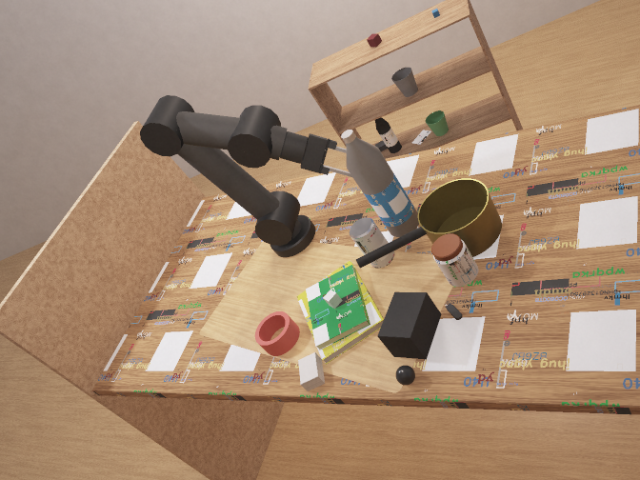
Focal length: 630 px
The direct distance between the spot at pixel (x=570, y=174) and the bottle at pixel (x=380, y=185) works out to forty-three centimetres.
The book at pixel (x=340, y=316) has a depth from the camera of one hundred forty-six centimetres.
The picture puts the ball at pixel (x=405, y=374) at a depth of one hundred twenty-five centimetres.
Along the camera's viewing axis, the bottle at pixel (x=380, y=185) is one hundred forty-eight centimetres out.
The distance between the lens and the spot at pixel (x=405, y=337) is one hundred twenty-five centimetres.
